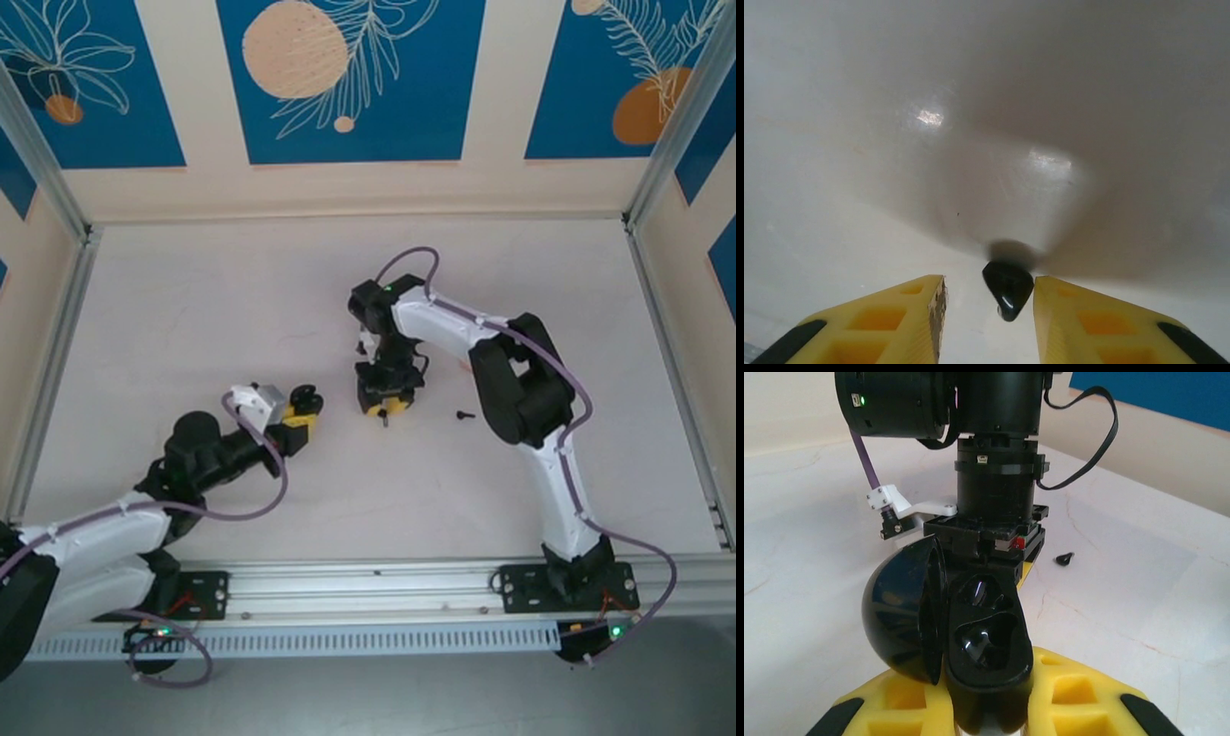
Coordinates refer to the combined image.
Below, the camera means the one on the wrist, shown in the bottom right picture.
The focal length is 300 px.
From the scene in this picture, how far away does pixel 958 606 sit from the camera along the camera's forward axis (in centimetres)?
8.1

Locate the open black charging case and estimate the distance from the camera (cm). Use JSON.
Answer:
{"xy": [987, 638], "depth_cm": 7.7}

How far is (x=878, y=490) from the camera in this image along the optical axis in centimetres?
23.1

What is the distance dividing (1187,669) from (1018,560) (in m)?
0.199

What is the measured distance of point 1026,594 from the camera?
1.019 feet

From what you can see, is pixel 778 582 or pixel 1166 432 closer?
pixel 778 582

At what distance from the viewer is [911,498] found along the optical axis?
1.398 ft

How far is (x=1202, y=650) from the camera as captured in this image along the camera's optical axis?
0.286 meters

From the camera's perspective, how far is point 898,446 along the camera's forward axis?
57.3 centimetres

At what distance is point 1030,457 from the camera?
0.198 m

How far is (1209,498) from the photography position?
1.992 ft

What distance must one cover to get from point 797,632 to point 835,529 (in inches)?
5.64

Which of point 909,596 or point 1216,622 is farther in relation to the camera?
point 1216,622

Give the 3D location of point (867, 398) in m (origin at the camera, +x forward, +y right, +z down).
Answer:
(0.180, -0.073, -0.095)

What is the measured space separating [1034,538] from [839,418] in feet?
1.731

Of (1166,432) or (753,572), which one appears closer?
(753,572)

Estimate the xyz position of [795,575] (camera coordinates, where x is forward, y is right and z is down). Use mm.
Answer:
(282, -183, 20)
